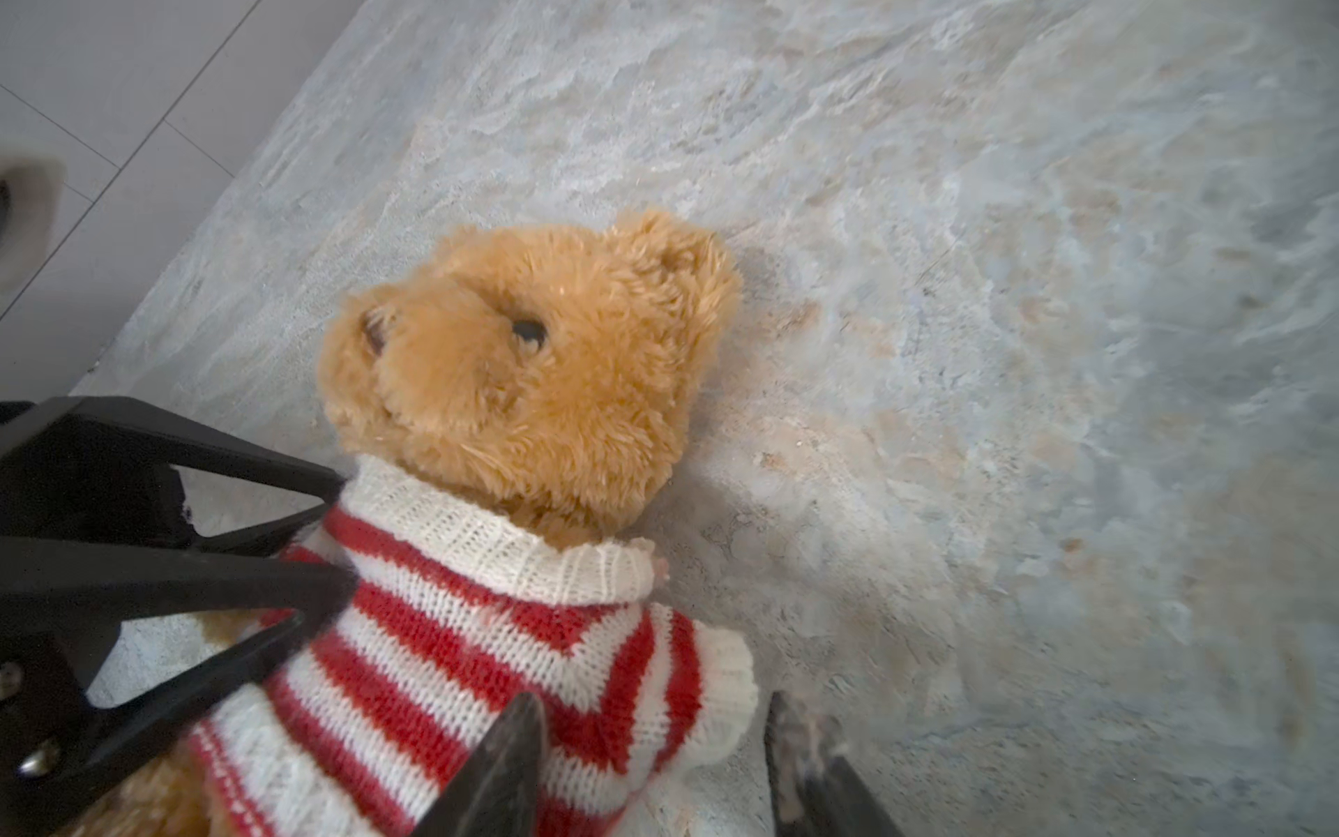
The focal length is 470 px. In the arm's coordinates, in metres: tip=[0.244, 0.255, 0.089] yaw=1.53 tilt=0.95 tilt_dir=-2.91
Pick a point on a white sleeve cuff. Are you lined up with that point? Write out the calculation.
White sleeve cuff: pixel (724, 674)
Going straight down, the gripper lands at: (650, 718)
Error right in the image ≈ 0.014 m
Error up in the image ≈ 0.009 m
Image right, in the arm's axes = (cos(yaw), sin(yaw)) = (cos(1.53), sin(1.53)) = (0.041, 0.999)
Image up, in the arm's axes = (-sin(yaw), cos(yaw)) = (-0.999, 0.041)
Move = error right · image right + error up · image up = 0.014 · (0.041, 0.999) + 0.009 · (-0.999, 0.041) = (-0.008, 0.014) m
Goal = tip + move = (0.244, 0.255) + (-0.008, 0.014) = (0.236, 0.269) m
Distance to move = √((-0.008)² + 0.014²) = 0.016 m
Lined up (within 0.02 m)? 0.016 < 0.02, so yes
